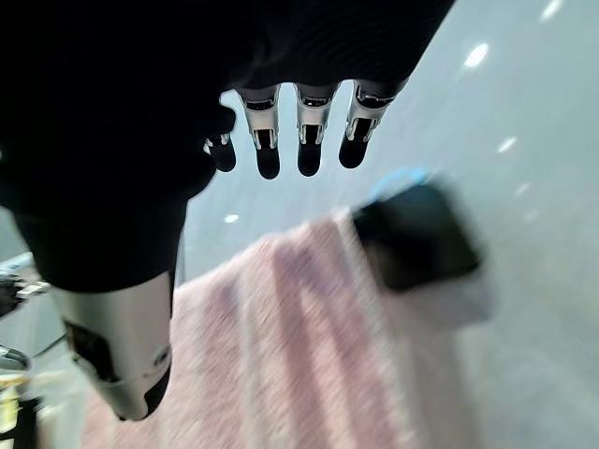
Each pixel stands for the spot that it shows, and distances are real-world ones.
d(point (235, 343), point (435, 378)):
14 cm
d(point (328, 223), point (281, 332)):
9 cm
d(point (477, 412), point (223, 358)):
18 cm
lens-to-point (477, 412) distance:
16 cm
